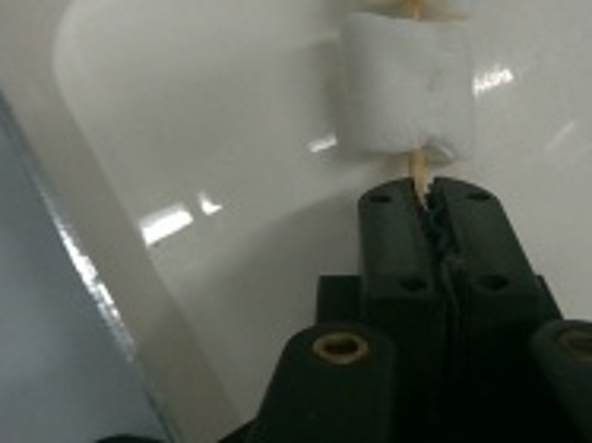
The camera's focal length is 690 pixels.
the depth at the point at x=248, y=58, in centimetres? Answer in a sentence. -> From the viewpoint of this photo, the point at x=248, y=58 is 12.6 cm away.
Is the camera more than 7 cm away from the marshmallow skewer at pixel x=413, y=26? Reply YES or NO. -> YES
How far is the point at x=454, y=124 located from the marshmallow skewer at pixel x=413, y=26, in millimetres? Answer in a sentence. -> Between the point at x=454, y=124 and the marshmallow skewer at pixel x=413, y=26, the distance is 15 mm.
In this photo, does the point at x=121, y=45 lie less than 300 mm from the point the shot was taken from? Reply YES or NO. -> YES
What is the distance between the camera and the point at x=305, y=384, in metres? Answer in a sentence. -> The camera sees the point at x=305, y=384 at a depth of 0.065 m.
